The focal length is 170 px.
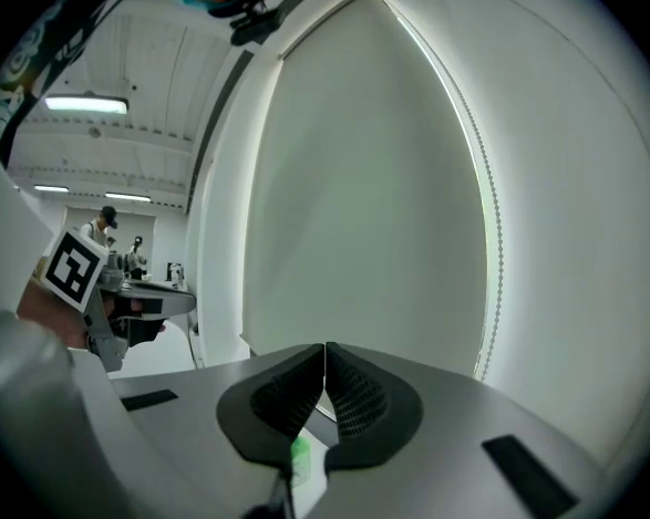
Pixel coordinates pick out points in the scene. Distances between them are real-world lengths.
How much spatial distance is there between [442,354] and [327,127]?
1.735 ft

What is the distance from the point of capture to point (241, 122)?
692mm

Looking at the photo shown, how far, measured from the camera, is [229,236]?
0.69 metres

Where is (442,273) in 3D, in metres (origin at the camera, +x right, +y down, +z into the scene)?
(0.153, 0.019, 0.193)

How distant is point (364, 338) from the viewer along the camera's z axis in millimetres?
268

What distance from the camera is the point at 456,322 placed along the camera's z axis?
17.4 centimetres

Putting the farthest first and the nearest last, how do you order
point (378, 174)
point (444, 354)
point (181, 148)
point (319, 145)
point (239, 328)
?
1. point (181, 148)
2. point (239, 328)
3. point (319, 145)
4. point (378, 174)
5. point (444, 354)

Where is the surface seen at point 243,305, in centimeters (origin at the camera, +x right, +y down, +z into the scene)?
(-37.4, 21.4, 70.6)

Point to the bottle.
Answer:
(298, 455)

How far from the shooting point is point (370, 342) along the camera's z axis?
10.25 inches

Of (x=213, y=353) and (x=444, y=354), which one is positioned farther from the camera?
(x=213, y=353)

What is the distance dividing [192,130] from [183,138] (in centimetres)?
33.9

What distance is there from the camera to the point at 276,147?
0.58 metres

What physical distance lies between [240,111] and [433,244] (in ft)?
3.65

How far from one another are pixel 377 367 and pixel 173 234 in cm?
691.6

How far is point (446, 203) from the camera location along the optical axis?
19.0 centimetres

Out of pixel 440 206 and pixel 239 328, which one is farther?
pixel 239 328

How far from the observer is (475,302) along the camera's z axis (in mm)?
160
